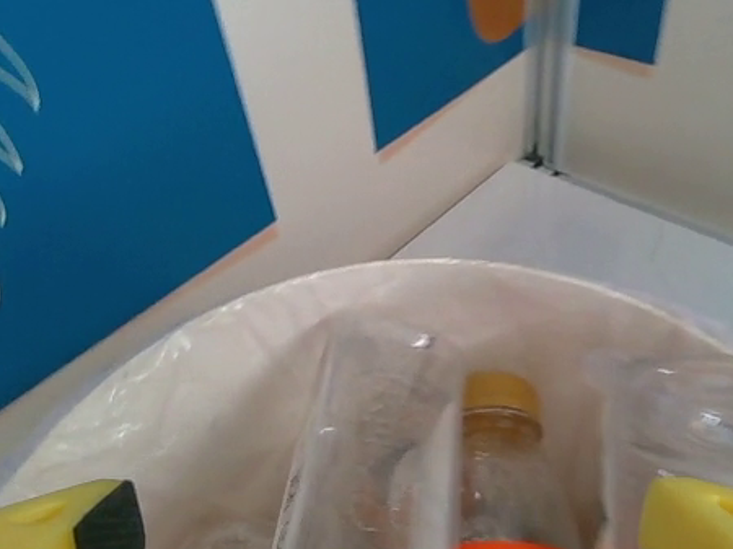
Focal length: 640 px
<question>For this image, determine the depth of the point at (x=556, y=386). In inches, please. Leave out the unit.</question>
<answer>9.4</answer>
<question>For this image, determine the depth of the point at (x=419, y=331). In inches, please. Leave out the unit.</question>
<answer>10.0</answer>
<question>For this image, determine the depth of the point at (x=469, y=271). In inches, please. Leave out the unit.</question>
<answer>10.0</answer>
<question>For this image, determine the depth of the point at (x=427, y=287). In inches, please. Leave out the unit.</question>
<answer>10.2</answer>
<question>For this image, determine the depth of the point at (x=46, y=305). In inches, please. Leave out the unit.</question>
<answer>17.2</answer>
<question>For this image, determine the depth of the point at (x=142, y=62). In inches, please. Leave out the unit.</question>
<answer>16.3</answer>
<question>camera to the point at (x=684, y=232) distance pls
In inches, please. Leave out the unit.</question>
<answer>26.1</answer>
